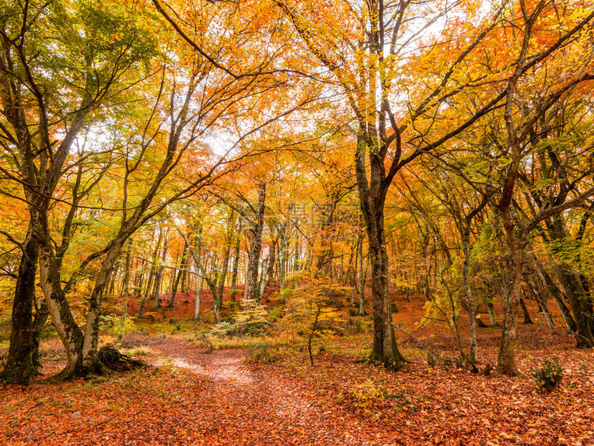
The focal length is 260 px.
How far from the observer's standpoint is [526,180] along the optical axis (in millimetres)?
10180

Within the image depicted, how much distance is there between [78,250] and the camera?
9.77 metres

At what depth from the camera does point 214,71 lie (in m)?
6.69

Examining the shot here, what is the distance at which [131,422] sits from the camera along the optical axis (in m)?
4.74

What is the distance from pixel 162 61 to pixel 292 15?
327 cm

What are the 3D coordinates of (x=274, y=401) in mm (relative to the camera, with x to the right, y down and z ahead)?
(-490, 4029, 5954)

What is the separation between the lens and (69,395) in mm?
5593

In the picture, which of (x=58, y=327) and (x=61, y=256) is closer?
(x=58, y=327)

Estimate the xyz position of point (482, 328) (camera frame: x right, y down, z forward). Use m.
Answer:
(12.05, 6.80, 16.94)

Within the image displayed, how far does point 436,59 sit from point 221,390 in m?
9.71

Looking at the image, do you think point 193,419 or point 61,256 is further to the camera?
point 61,256

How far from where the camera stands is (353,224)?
16.6 meters

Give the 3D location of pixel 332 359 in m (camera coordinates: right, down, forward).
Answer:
(1.19, 4.55, 8.74)

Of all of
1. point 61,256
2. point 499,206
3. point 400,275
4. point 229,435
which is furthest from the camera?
point 400,275

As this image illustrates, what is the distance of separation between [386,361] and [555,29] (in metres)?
8.29

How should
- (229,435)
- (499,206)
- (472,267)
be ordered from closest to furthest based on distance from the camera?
(229,435)
(499,206)
(472,267)

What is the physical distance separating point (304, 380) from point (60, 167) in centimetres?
919

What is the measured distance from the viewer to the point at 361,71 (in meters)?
5.87

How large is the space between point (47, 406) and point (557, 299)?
1652 centimetres

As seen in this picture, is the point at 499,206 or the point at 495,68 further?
the point at 495,68

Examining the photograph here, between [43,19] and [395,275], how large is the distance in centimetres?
2225

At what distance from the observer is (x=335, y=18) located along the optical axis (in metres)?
6.10

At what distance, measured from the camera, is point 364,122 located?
6908 millimetres
